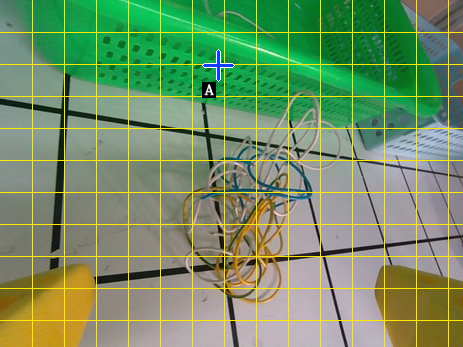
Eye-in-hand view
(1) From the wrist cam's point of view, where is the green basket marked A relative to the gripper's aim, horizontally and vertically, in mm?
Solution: 9 millimeters left, 55 millimeters up
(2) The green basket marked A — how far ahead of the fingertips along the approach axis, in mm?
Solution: 111 millimeters
